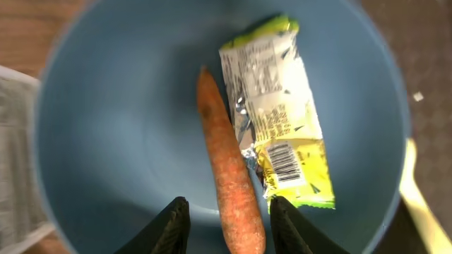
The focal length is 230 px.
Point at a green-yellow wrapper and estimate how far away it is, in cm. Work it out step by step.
Position in the image: (278, 112)
Endpoints: (235, 127), (315, 110)
Span in the image = sqrt((315 - 235)**2 + (127 - 110)**2) = 82 px
Actual span ~ 5.4 cm
Depth = focal length * actual span / span in the image = 230 * 5.4 / 82 = 15.1 cm
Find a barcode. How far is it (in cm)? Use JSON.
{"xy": [287, 162], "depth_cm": 14.7}
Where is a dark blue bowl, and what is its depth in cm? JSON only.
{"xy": [113, 141], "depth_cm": 15.1}
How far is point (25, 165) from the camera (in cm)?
13.0
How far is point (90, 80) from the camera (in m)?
0.135
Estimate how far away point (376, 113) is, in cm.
14.0
